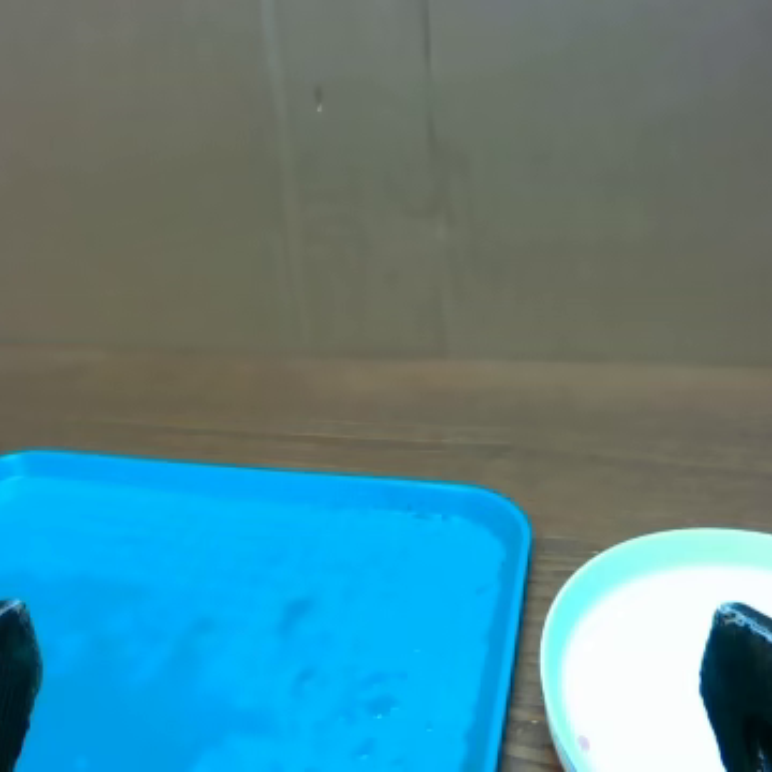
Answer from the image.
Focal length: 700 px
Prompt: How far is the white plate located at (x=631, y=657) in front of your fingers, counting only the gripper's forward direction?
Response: 0.158 m.

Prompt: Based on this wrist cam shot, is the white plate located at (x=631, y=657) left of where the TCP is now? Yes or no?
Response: No.

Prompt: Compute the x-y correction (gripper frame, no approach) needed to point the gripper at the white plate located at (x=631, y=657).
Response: Right by 0.116 m / down by 0.167 m.

